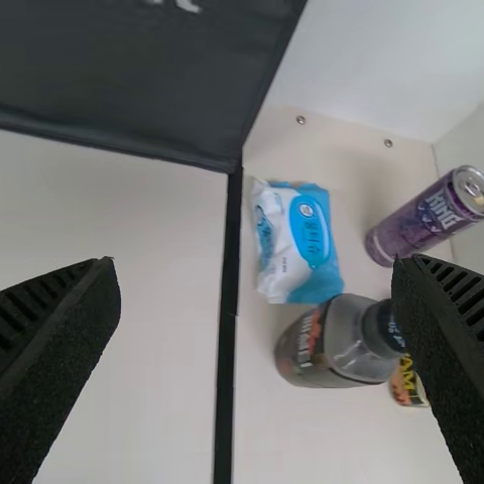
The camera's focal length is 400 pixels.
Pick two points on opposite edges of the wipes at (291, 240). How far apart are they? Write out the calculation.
Actual span ~ 8.0 cm
Endpoints: (257, 244), (331, 237)
Apparent span = sqrt((331 - 257)**2 + (244 - 237)**2) = 74 px
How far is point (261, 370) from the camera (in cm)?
38.9
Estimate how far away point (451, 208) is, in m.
0.375
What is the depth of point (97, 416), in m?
0.324
